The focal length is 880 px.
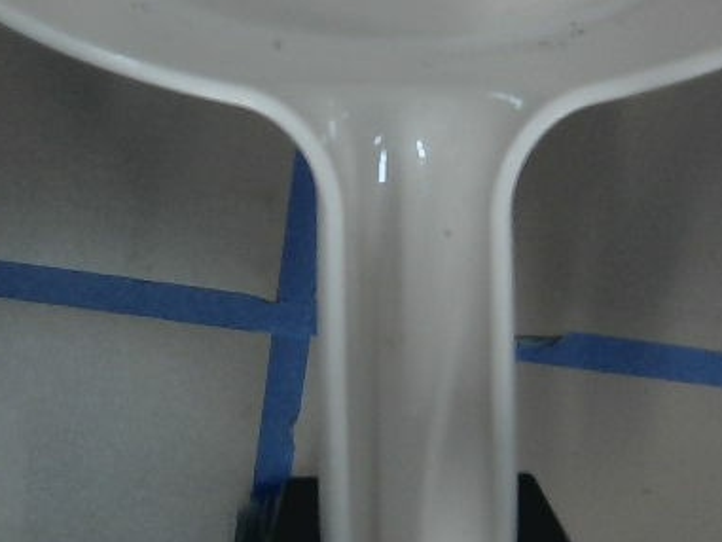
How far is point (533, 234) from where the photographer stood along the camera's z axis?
22.4 cm

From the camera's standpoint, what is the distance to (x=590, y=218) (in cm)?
22.3

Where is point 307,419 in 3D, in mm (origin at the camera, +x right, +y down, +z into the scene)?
(-14, 40, 238)

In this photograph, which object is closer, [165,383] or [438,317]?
[438,317]

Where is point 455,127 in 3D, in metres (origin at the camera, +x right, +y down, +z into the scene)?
(0.016, -0.024, 0.150)

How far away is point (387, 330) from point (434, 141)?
0.033 meters

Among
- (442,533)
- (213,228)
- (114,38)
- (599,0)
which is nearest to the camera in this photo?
(442,533)

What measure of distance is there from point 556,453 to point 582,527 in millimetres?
24

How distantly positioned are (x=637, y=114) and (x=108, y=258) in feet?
0.452

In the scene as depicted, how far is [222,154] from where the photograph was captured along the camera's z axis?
0.218 metres

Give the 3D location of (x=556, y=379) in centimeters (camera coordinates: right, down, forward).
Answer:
(5.1, 2.9, 23.5)

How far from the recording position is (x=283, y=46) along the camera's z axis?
19.5 centimetres

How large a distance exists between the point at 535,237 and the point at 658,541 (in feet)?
0.308

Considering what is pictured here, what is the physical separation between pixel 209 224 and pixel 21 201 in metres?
0.048

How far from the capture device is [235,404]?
0.236 metres

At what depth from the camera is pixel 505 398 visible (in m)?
0.146

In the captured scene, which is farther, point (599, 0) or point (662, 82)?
point (599, 0)

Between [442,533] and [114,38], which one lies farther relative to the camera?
[114,38]

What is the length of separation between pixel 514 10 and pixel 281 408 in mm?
118

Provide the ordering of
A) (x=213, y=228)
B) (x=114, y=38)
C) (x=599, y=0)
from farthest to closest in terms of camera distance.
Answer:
1. (x=213, y=228)
2. (x=599, y=0)
3. (x=114, y=38)

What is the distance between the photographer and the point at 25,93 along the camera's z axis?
0.698 feet

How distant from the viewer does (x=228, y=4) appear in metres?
0.200

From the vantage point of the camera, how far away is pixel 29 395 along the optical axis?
23.5 cm
